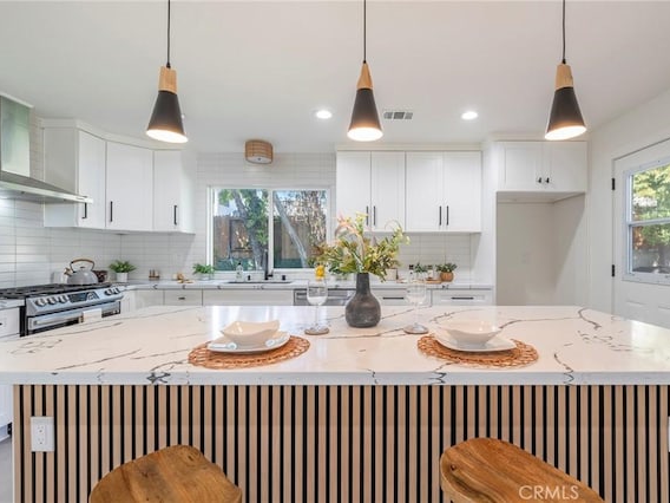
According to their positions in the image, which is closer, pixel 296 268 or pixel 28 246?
pixel 28 246

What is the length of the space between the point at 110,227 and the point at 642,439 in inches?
163

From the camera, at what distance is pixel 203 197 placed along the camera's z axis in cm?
410

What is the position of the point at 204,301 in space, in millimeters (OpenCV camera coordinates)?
(-1367, 527, 3491)

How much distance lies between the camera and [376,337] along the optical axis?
1385 millimetres

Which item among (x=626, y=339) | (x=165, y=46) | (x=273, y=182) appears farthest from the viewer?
(x=273, y=182)

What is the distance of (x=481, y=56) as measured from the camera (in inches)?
80.6

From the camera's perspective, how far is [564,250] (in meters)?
3.68

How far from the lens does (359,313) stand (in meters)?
1.53

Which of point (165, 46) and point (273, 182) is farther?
point (273, 182)

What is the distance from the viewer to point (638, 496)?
114cm

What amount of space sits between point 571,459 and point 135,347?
161cm

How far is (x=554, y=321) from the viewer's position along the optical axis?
167 cm

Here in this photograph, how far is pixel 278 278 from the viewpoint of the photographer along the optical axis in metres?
4.08

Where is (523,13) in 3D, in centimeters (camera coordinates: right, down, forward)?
(97, -122, 169)

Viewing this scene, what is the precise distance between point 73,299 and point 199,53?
83.9 inches

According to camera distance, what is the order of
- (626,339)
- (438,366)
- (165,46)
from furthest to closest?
(165,46) → (626,339) → (438,366)

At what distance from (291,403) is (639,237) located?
3199mm

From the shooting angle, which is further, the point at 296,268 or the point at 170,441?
the point at 296,268

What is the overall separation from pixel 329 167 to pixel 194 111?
5.51 ft

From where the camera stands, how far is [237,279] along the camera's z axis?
13.2ft

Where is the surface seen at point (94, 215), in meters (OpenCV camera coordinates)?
(-2.35, -0.35, 3.27)

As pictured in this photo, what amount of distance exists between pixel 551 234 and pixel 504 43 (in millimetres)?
2706
